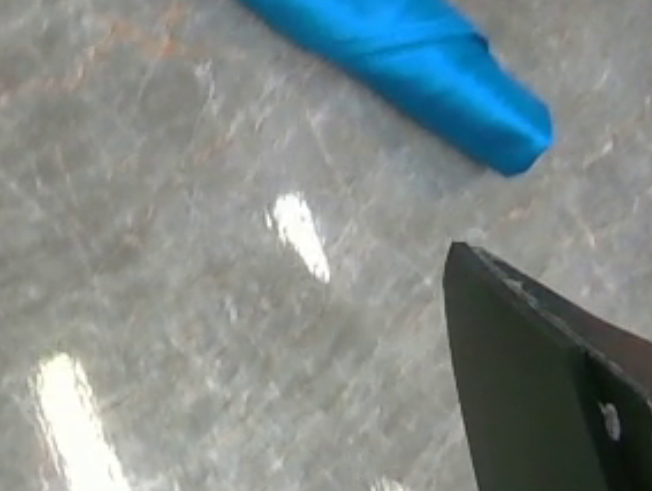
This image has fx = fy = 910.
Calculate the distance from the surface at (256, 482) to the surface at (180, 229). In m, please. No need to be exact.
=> About 0.11 metres.
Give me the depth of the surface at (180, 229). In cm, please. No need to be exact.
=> About 38 centimetres.
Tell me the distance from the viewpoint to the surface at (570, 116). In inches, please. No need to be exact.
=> About 21 inches from the camera.
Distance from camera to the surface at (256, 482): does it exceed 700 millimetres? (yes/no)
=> No.
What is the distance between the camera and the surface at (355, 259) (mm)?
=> About 433 millimetres from the camera.
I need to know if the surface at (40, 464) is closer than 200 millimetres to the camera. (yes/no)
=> No.
